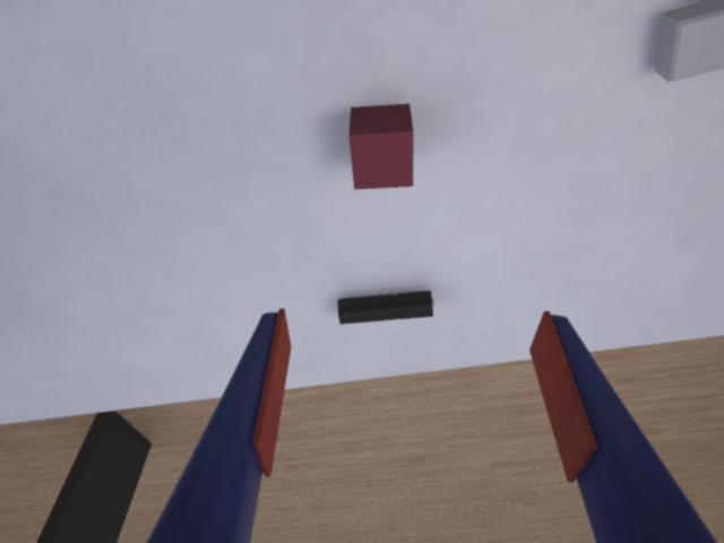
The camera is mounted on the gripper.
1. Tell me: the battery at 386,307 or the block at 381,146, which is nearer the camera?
block
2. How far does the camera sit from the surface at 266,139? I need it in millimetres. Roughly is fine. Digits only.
255
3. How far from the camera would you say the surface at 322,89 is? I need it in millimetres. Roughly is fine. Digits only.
236
